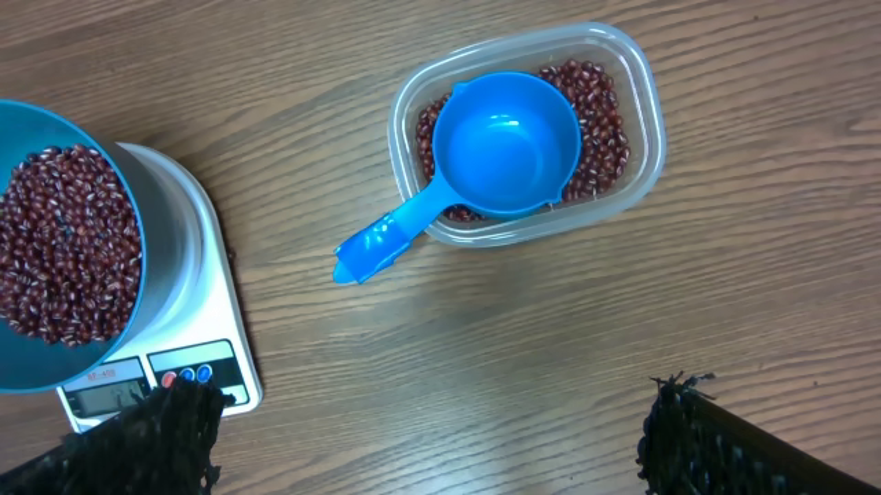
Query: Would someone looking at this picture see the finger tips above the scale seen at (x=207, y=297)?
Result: no
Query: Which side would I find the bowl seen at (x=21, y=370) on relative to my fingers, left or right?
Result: left
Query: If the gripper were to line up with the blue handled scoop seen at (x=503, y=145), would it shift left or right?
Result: right
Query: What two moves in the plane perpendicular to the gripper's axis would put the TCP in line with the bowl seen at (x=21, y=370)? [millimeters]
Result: 255 left, 111 down
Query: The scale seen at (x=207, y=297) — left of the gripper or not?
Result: yes
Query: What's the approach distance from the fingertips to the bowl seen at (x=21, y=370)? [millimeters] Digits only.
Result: 141
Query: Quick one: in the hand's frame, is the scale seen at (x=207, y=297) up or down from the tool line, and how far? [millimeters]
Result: 101 down
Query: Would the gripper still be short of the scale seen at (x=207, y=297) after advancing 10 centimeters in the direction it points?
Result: yes
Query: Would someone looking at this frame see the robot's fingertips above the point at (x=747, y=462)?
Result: yes
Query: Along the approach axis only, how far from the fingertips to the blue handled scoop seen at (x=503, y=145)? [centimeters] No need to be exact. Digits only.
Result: 24
